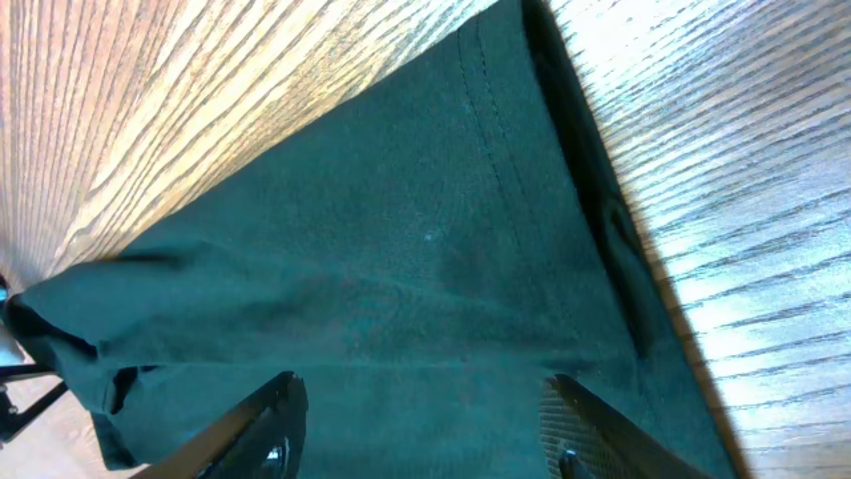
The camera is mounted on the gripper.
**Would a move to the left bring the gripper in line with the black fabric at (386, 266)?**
Yep

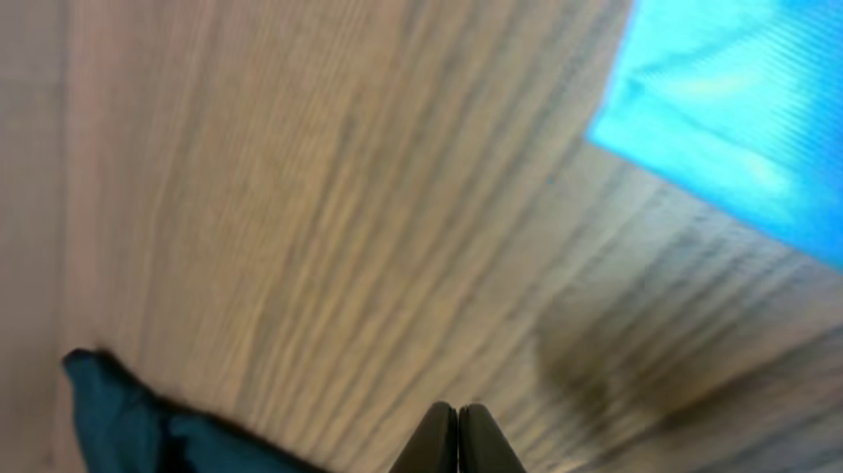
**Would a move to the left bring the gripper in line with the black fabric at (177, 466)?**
Yep

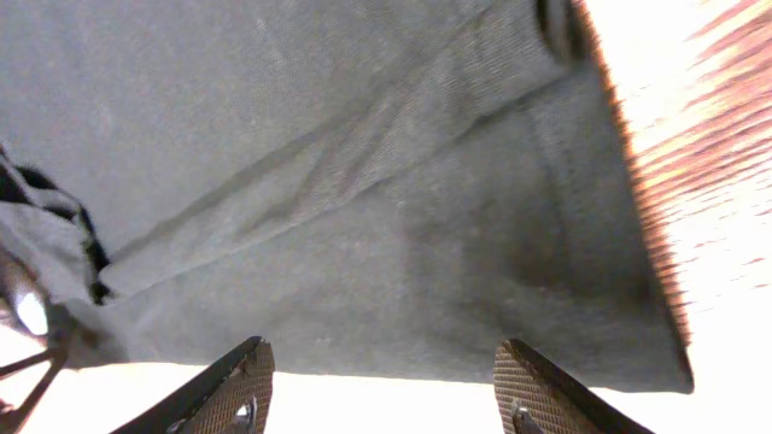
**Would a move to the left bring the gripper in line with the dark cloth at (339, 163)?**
Yep

